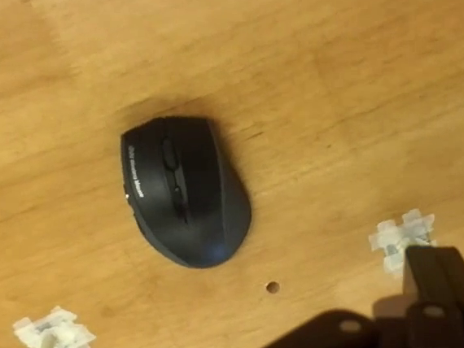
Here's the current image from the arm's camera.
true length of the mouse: 3.9 inches
